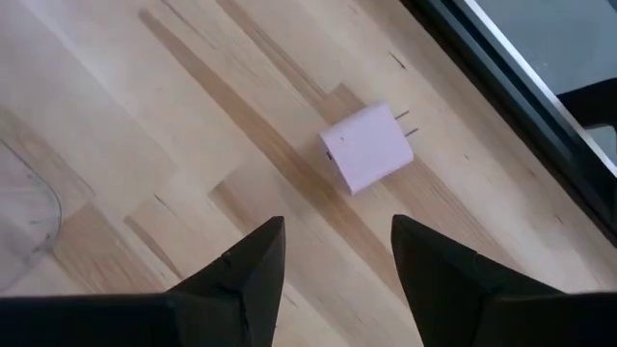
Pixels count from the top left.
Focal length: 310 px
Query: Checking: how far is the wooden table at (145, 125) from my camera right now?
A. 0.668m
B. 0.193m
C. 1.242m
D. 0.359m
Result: B.
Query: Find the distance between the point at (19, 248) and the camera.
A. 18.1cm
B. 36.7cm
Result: A.
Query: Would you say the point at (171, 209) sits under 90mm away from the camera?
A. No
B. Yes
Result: A.
